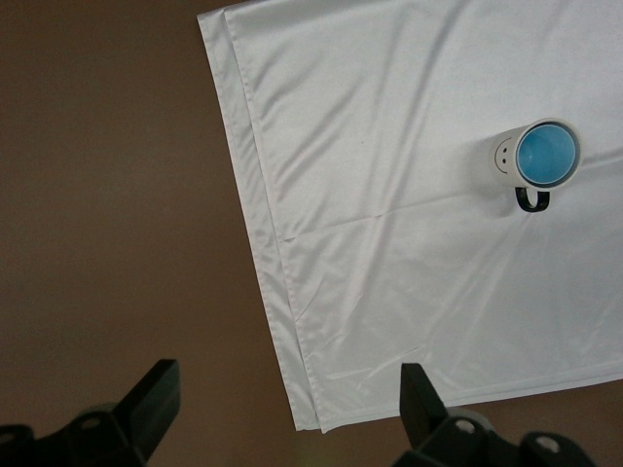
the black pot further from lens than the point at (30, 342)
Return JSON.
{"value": null}
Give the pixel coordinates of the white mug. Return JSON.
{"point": [499, 155]}
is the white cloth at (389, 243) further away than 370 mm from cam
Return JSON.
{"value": true}
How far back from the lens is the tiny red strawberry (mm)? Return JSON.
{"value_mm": null}
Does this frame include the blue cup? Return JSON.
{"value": true}
